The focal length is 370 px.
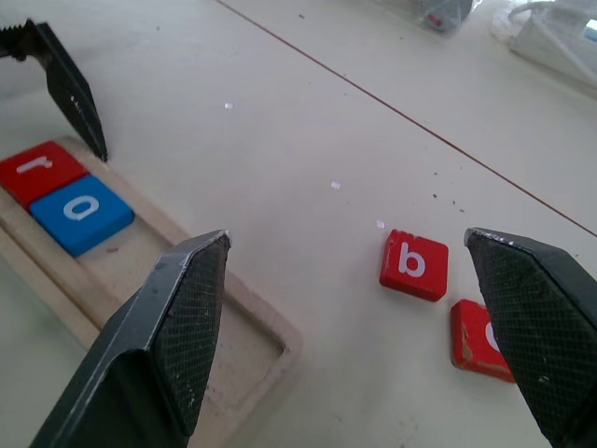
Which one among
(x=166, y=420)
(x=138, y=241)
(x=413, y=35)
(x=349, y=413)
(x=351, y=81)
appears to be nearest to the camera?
(x=166, y=420)

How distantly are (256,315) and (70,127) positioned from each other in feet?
0.51

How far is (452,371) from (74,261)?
16.6cm

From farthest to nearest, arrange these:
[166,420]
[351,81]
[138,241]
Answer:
1. [351,81]
2. [138,241]
3. [166,420]

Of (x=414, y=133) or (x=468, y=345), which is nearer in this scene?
(x=468, y=345)

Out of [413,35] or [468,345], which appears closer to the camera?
[468,345]

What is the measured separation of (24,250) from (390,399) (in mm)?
159

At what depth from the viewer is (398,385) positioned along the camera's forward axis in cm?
14.9

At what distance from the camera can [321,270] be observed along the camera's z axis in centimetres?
17.8

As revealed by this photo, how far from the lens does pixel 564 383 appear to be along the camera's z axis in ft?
0.21

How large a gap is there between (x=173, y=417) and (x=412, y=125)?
23.9 cm

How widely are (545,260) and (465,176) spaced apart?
0.572 feet

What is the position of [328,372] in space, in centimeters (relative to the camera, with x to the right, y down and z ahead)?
(1.4, 6.0, 14.7)

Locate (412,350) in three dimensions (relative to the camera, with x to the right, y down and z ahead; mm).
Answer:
(53, 56, 161)

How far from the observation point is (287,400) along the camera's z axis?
136 millimetres

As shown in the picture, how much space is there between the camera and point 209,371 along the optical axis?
80mm

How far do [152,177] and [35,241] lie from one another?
2.37 inches

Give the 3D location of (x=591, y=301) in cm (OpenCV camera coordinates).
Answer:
(5.0, 1.3, 6.1)

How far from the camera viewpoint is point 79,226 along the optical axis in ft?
0.51

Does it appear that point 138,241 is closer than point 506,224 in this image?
Yes

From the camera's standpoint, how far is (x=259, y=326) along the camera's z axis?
0.15m

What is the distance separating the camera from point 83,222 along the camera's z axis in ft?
0.51

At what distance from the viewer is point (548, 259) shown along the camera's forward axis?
2.84 inches
